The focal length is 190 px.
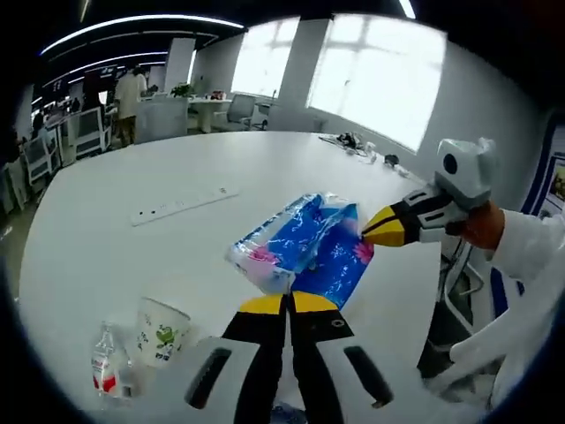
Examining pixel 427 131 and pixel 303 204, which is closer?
pixel 303 204

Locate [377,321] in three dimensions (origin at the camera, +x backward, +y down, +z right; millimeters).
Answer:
(-260, 199, 158)

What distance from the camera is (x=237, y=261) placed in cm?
15.7

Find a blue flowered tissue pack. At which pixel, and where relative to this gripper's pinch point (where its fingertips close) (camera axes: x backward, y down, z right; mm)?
[305,246], offset (-47, -17, 18)

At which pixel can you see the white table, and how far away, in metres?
(132,256), 0.243 metres

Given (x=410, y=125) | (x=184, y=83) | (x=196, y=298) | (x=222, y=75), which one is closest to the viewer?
(x=196, y=298)

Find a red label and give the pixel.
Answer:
(108, 371)

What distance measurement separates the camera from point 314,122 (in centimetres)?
251.4

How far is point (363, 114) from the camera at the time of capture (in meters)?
2.046

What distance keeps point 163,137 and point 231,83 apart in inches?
138.88

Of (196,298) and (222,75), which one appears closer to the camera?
(196,298)

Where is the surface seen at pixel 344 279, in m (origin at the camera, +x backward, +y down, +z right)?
(-0.162, 0.065, 0.053)

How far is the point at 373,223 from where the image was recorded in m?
0.201

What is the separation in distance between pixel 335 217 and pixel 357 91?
252.4 cm

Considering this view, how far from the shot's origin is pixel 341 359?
4.8 centimetres

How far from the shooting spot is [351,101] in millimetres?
2081

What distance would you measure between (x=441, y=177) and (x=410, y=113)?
219.6 cm

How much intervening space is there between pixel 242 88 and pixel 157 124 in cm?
314.7

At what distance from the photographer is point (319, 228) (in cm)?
19.0

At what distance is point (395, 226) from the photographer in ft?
0.584

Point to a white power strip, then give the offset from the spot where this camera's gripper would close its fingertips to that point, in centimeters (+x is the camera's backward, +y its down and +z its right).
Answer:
(181, 203), offset (-27.0, -6.6, -25.5)
